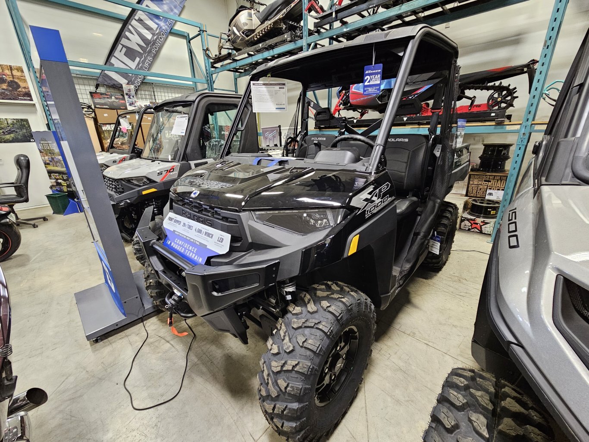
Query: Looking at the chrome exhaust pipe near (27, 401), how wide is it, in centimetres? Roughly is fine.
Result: My estimate is 8 centimetres.
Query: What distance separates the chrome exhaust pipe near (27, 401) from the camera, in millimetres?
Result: It's about 1277 millimetres away.
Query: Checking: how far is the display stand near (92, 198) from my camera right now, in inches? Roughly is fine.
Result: 80 inches, roughly.
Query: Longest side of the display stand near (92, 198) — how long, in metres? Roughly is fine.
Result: Roughly 2.10 metres at its longest.
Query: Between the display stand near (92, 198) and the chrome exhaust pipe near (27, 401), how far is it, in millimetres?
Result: Around 1199 millimetres, point to point.
